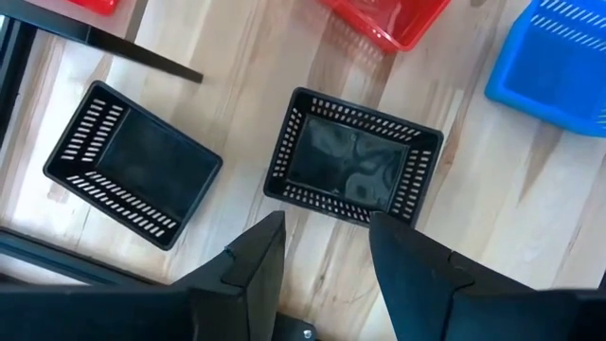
Where along the depth axis is pixel (x=364, y=255), counting from the camera? Use centimetres. Format: JSON Answer: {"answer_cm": 37.2}
Where along the depth axis is pixel (x=129, y=113), counting from the camera? Use centimetres. Format: JSON Answer: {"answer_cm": 36.0}
Where along the depth axis is pixel (x=322, y=205), counting from the camera? Use centimetres. Format: JSON Answer: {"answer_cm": 32.9}
Where along the depth axis is pixel (x=397, y=110), counting from the camera? Use centimetres. Format: JSON Answer: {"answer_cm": 36.0}
Where along the depth axis is pixel (x=500, y=321), counting from the camera? Use centimetres. Format: JSON Answer: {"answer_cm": 4.8}
Where along the depth axis is pixel (x=208, y=172), counting from the camera? Use centimetres. Format: JSON Answer: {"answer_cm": 36.3}
In this picture, how far from the camera is pixel (x=587, y=284)? Use centimetres. Format: JSON Answer: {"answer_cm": 37.2}
Between pixel (x=129, y=113) and pixel (x=500, y=321), how far is it? Use centimetres. Format: JSON Answer: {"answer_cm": 40.4}
